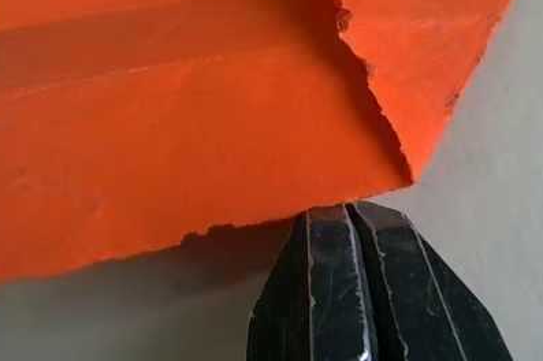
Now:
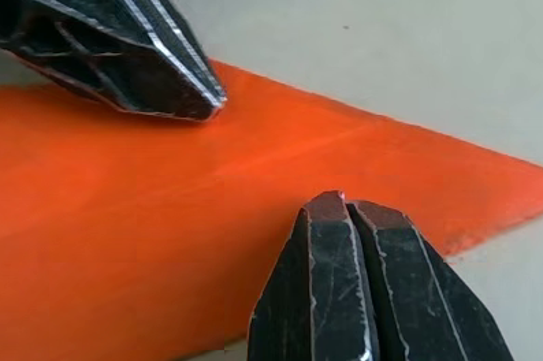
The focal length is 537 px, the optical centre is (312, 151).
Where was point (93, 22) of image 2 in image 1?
out of view
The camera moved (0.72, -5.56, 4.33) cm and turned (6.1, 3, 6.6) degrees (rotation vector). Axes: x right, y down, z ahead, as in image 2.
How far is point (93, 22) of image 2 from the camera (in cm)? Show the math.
Match in image 1: out of view, so can't triangulate
Estimated depth ≈ 9.9 cm
